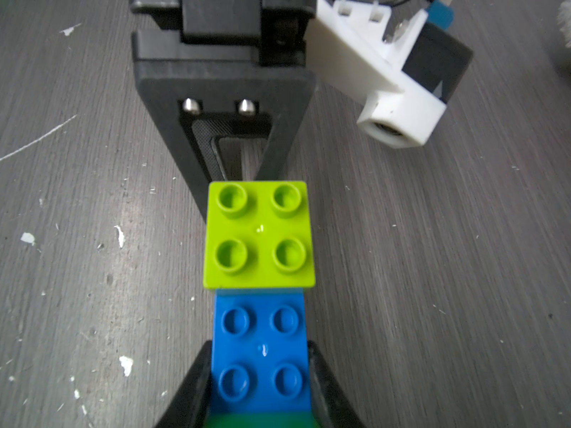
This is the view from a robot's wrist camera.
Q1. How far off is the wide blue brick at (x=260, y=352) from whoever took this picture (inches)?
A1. Around 2.9 inches

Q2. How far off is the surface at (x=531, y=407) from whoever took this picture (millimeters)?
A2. Around 155 millimeters

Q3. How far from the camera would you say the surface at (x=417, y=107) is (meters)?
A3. Around 0.122 meters

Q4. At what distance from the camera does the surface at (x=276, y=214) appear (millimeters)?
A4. Around 79 millimeters

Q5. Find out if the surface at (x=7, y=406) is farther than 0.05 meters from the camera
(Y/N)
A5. Y

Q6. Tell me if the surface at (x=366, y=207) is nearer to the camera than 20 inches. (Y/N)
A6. Y

